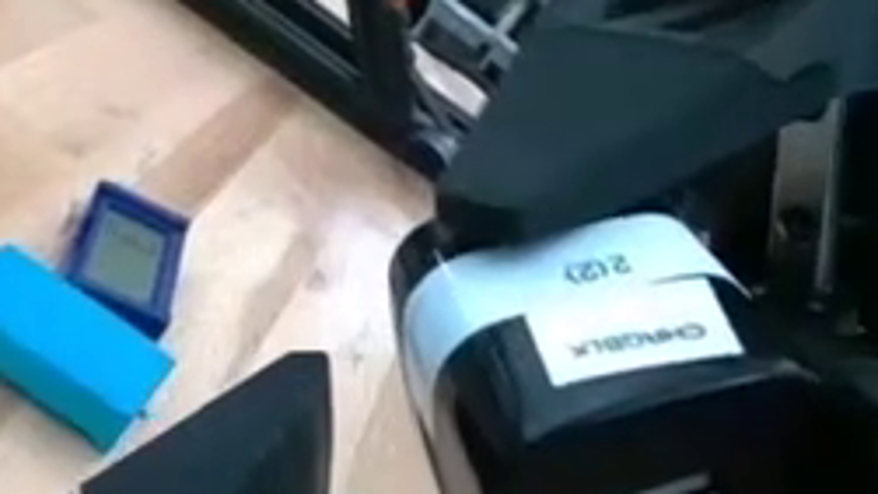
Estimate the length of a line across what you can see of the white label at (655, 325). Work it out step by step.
Actual size ≈ 1.7 cm
Edge pixels: (535, 347), (724, 313)
Apparent size = √((724 − 535)² + (347 − 313)²) = 192 px
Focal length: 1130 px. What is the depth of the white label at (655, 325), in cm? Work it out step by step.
Distance = focal length × actual size / apparent size = 1130 × 1.7 / 192 = 10.0 cm
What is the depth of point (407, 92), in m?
0.582
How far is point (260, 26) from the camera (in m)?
0.575
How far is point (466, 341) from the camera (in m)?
0.102
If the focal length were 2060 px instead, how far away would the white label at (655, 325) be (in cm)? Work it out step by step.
Distance = focal length × actual size / apparent size = 2060 × 1.7 / 192 = 18.2 cm
